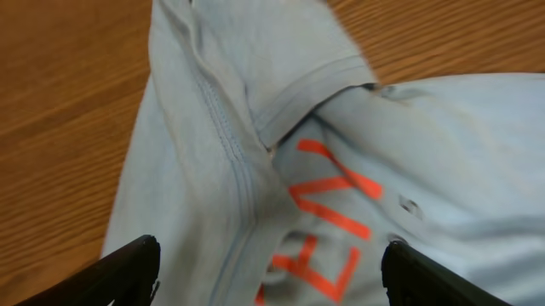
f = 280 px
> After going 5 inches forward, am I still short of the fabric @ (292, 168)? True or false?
False.
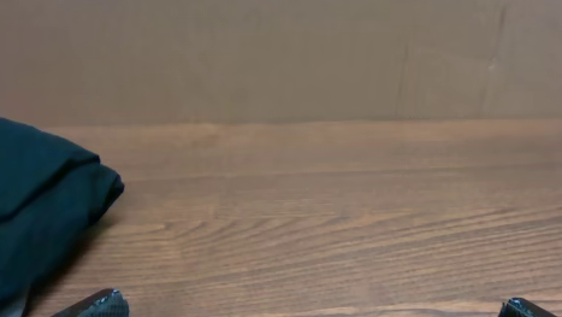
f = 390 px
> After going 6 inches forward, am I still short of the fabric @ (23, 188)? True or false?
True.
